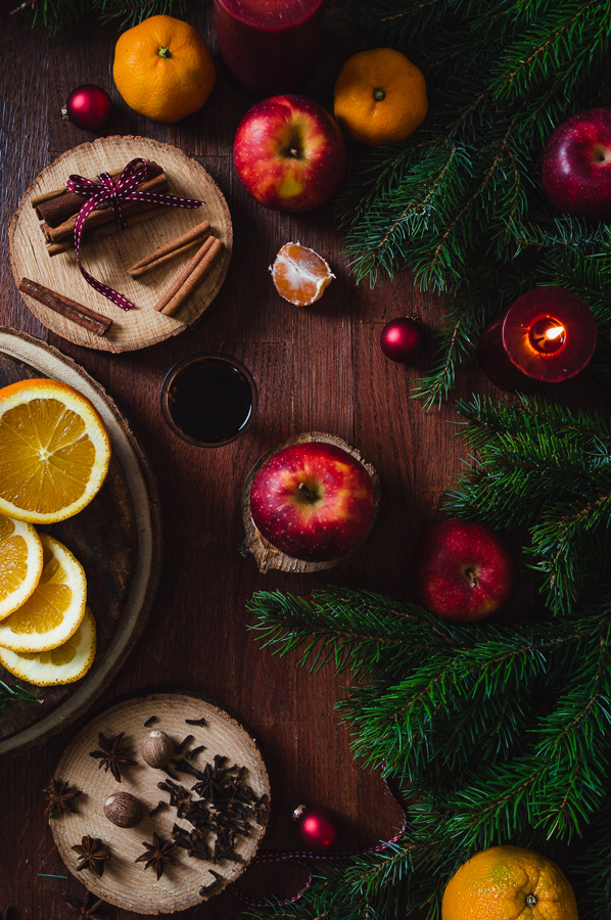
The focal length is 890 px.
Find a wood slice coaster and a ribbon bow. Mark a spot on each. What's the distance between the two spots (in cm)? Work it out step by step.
Wood slice coaster: at (121, 247), depth ≈ 56.7 cm
Ribbon bow: at (115, 199), depth ≈ 55.0 cm
Difference in the image plane ≈ 2.6 cm
Depth difference = 56.7 - 55.0 = 1.7 cm
Total distance = √(difference in the image plane² + depth difference²) = √(2.6² + 1.7²) = 3.1 cm
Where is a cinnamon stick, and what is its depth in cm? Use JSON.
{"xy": [74, 201], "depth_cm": 55.6}
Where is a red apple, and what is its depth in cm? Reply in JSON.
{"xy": [313, 501], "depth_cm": 52.6}
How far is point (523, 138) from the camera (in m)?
0.54
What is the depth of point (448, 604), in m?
0.54
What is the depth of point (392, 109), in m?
0.54
